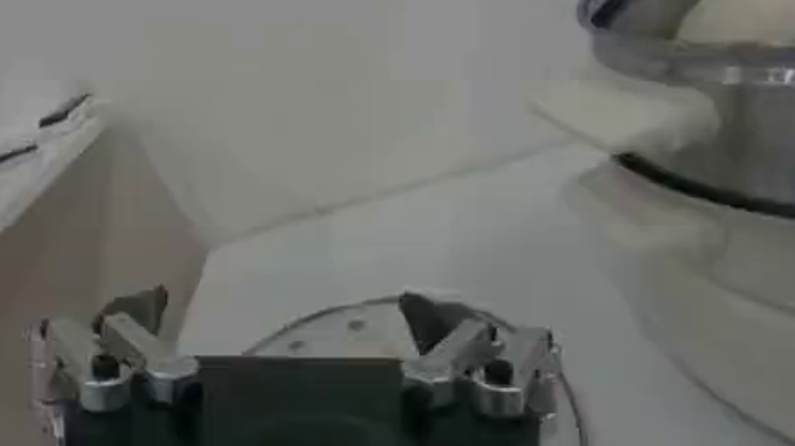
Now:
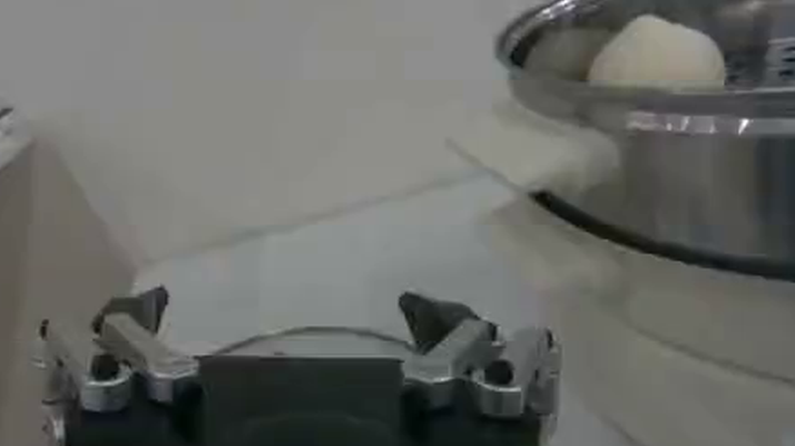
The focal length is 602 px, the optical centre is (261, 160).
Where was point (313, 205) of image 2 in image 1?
[383, 181]
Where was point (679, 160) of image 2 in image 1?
[783, 115]
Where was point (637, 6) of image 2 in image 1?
out of view
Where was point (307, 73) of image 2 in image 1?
[375, 49]
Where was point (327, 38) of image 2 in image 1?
[395, 14]
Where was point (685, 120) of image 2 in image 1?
[788, 73]
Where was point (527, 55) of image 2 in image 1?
[612, 18]
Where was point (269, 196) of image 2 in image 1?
[339, 173]
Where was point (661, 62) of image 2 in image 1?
[758, 19]
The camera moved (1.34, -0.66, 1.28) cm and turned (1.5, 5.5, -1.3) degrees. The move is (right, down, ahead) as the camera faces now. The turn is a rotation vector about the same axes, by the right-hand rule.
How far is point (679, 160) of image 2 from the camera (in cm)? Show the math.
Same point in image 1: (783, 115)
Lens distortion: small
With the camera's turn undone = (783, 115) rotated by (-1.5, -5.5, 1.3) degrees = (689, 144)
Parallax in y = 144 − 160 = -16 px
Pixels from centre = 144 − 160 = -16 px
Depth = (focal length × move down − pixels from centre × move ahead) / parallax = (602 × (-0.66) − (-16) × 1.28) / (-16) = (-397.32 − (-20.48)) / (-16) = -376.84 / (-16) = 23.6 cm
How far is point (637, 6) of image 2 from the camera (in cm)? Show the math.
Same point in image 1: out of view, so can't triangulate
Depth by eye ≈ 40.5 cm
